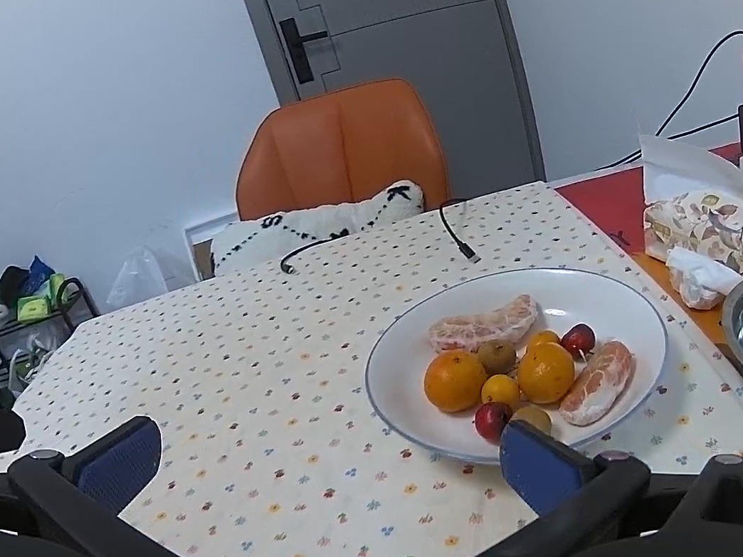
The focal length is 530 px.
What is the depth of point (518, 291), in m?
0.413
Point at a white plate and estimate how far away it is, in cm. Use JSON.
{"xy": [571, 296], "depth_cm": 38.4}
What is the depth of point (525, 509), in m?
0.265
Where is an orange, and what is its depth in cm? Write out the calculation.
Pixel: (456, 376)
Edge pixels: (445, 412), (463, 350)
Apparent size = √((463 - 445)² + (412 - 350)²) = 65 px
Real size ≈ 4.2 cm
Depth = focal length · real size / apparent size = 530 · 4.2 / 65 = 34.2 cm
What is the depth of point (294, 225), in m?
1.075
